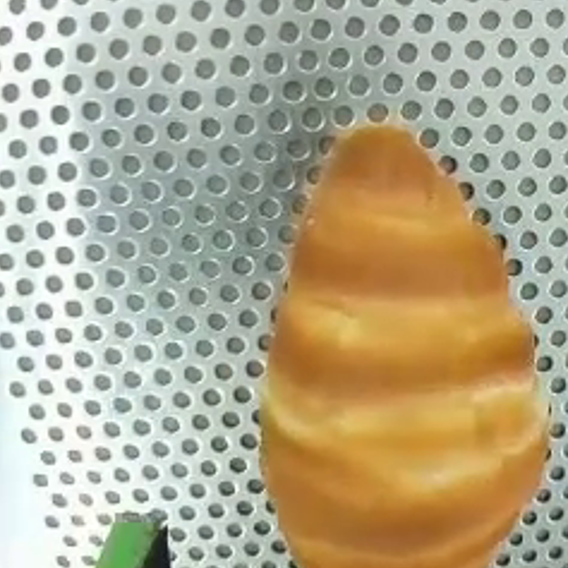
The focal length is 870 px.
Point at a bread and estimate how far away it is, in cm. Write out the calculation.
Position in the image: (403, 406)
Opposite edges: (262, 400), (542, 400)
Span in the image = 542 - 262 = 280 px
Physical span: about 6.4 cm
Depth = focal length * physical span / span in the image = 870 * 6.4 / 280 = 19.9 cm
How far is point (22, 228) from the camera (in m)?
0.202
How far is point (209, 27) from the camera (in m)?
0.192
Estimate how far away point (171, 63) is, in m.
0.196
